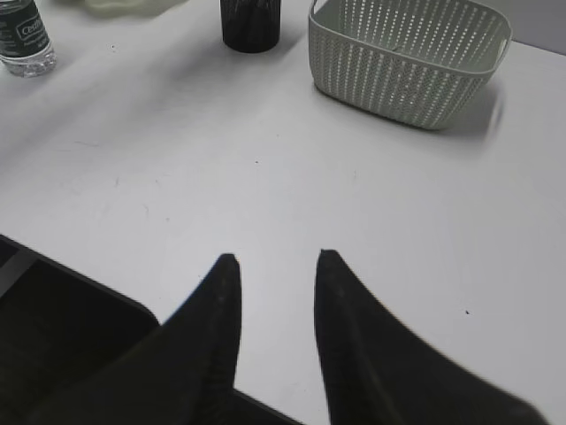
### How much further from the camera does point x=534, y=65 appear to be than point x=341, y=281? I need it in metres. A rough figure will do.
0.47

### Can you see whether point x=326, y=329 or point x=139, y=197 is farther from the camera?
point x=139, y=197

### What depth would a depth sensor at the camera report for point x=394, y=363? I need it in metres. A rough figure will do.
0.07

